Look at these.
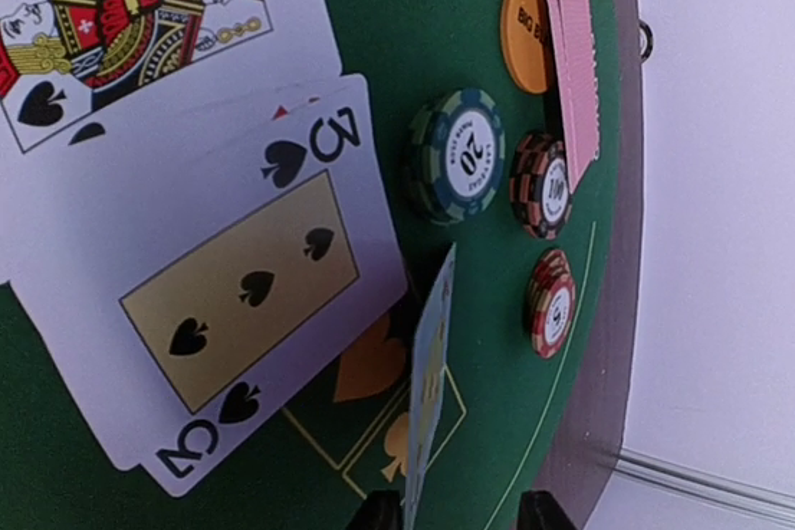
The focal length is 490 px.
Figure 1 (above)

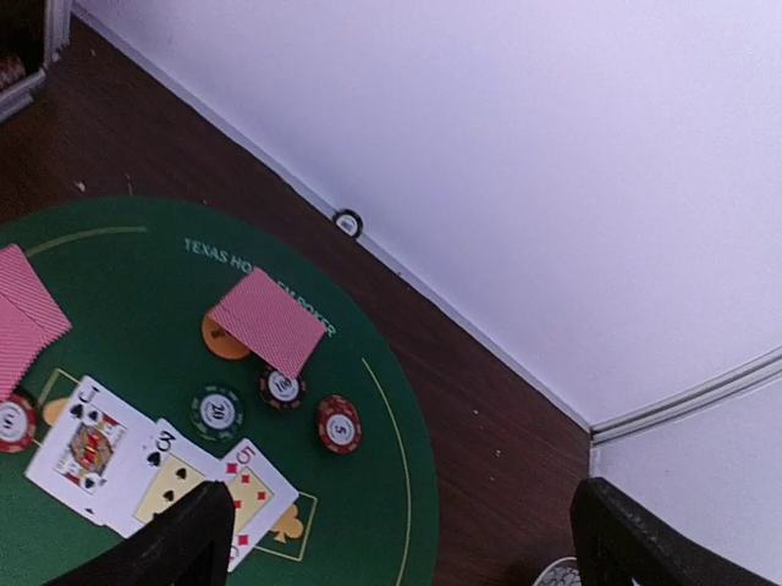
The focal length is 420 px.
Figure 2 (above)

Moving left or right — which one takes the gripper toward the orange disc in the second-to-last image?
Right.
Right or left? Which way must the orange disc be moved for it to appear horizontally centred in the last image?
Right.
